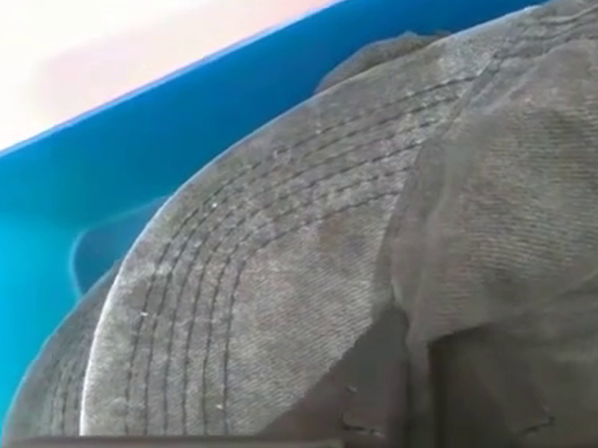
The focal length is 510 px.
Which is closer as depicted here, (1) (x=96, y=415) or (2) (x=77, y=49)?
(1) (x=96, y=415)

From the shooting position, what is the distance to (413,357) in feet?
0.284

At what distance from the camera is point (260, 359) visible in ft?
0.360

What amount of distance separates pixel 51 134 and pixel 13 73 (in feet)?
0.342

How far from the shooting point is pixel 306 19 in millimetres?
127

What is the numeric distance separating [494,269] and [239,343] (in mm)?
56

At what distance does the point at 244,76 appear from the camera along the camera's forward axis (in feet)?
0.462

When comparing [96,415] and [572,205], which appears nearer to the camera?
[572,205]

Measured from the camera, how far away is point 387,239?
103 millimetres

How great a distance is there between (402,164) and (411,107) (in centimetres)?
1.3

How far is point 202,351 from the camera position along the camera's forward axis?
4.48 inches

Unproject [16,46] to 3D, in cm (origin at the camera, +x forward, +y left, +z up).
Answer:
(23.3, 11.5, 7.4)

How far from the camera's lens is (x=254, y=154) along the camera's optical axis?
120 millimetres

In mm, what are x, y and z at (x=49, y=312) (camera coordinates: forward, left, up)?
(206, 92, -33)

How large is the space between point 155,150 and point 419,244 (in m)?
0.104

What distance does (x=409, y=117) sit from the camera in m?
0.108

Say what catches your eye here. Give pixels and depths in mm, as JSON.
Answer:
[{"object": "grey cap", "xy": [507, 194], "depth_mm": 88}, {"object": "stitched brim", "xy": [224, 319], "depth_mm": 114}]

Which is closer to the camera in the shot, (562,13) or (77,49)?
(562,13)
